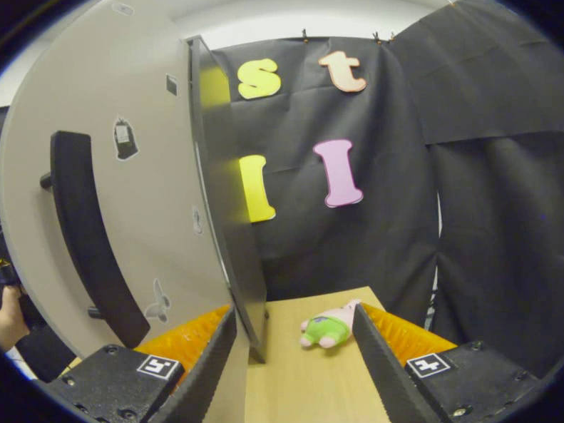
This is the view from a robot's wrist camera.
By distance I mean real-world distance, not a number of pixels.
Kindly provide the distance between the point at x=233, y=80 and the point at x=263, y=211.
27.0 inches or so.
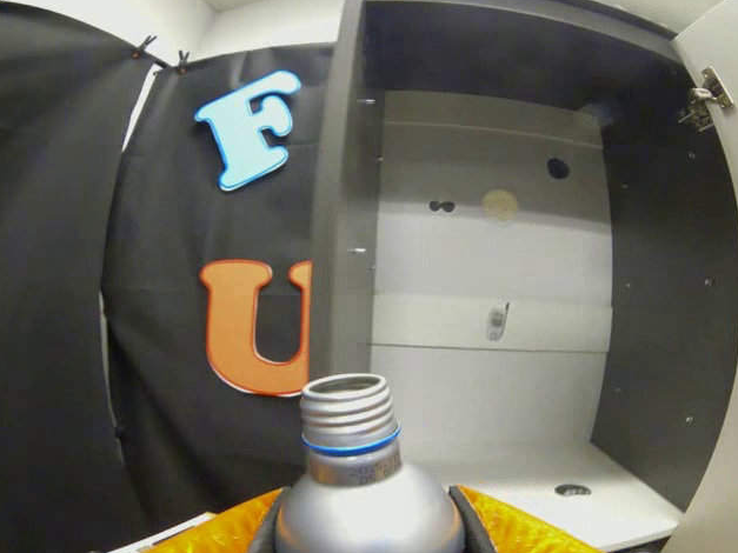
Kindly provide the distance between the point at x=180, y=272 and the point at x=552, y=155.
27.9 inches or so.
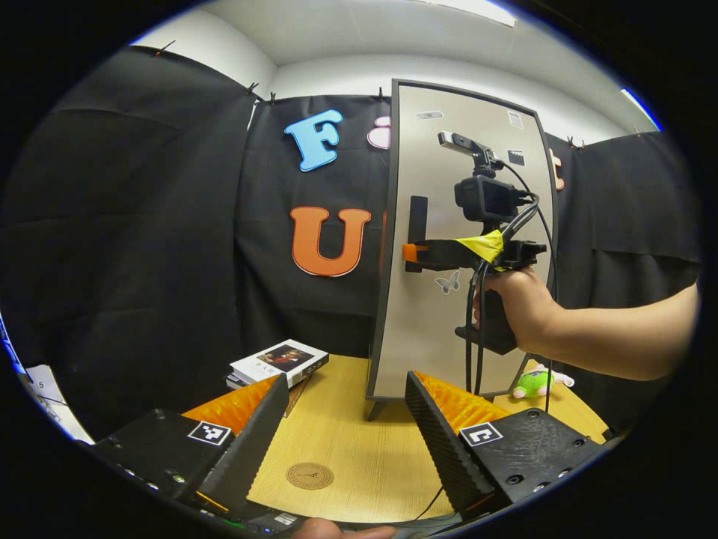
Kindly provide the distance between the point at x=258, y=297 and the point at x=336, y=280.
12.9 inches or so.
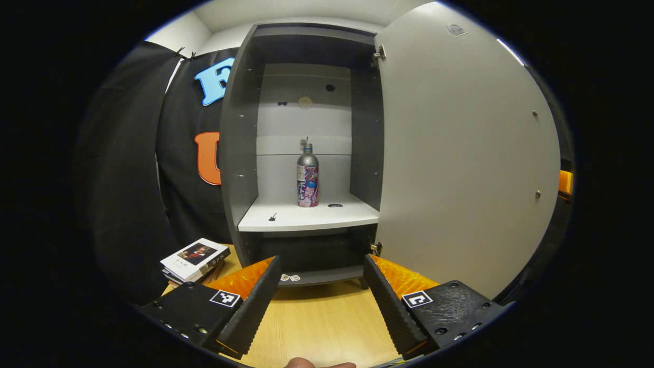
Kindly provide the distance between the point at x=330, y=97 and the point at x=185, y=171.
29.9 inches or so.
